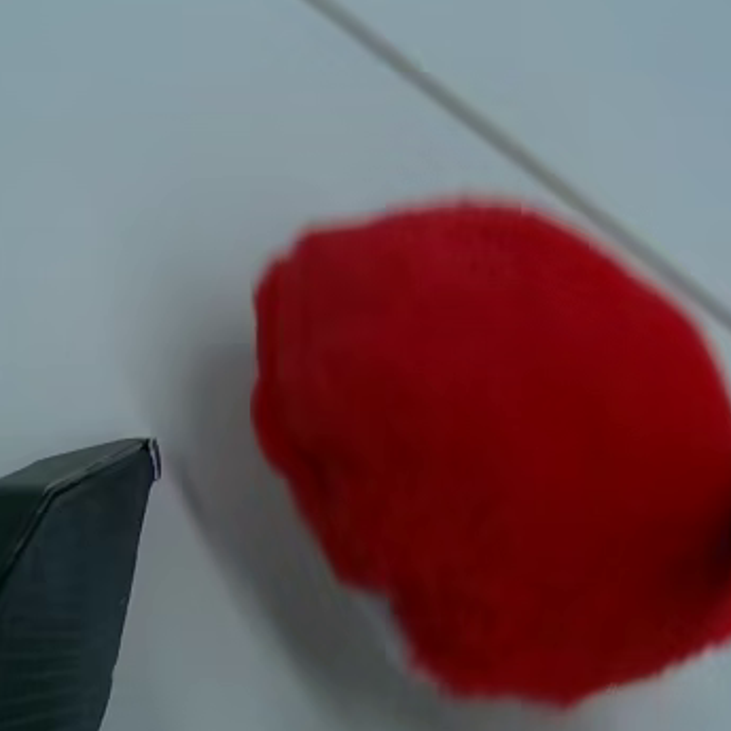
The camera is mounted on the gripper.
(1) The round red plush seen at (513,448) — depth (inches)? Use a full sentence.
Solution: The distance between the lens and the round red plush seen at (513,448) is 3.4 in.
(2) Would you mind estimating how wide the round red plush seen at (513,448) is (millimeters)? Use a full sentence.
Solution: Edge to edge, the round red plush seen at (513,448) spans 50 mm.
